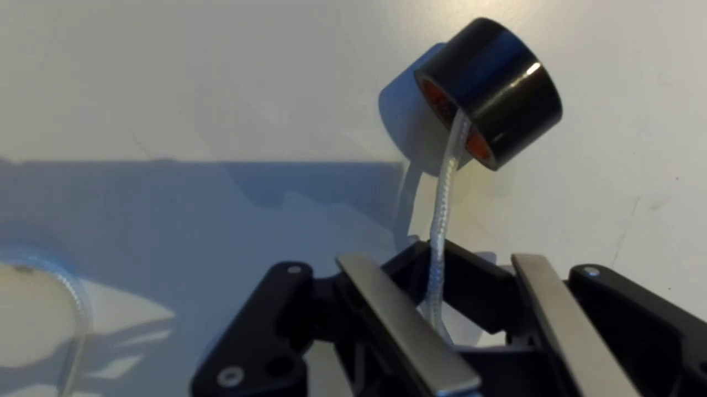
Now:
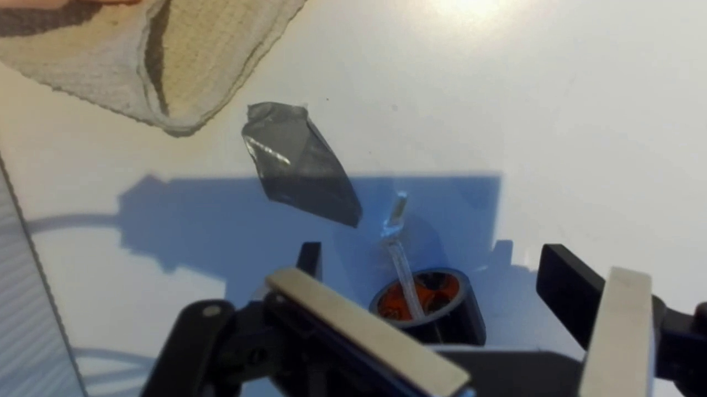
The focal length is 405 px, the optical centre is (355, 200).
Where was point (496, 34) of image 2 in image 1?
out of view
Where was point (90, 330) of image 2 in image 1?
out of view
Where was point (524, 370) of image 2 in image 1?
on the gripper
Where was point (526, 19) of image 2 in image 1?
out of view
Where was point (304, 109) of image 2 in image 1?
out of view
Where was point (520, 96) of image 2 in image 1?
out of view
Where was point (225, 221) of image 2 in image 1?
out of view
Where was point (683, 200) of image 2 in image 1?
out of view
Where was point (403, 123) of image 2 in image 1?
out of view
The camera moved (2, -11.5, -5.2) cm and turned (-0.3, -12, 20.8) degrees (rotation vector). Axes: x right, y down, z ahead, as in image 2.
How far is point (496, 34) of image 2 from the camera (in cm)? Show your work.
In image 1: out of view, so can't triangulate
Estimated depth ≈ 16.7 cm
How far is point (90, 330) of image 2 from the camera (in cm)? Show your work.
In image 1: out of view, so can't triangulate
Estimated depth ≈ 22.4 cm
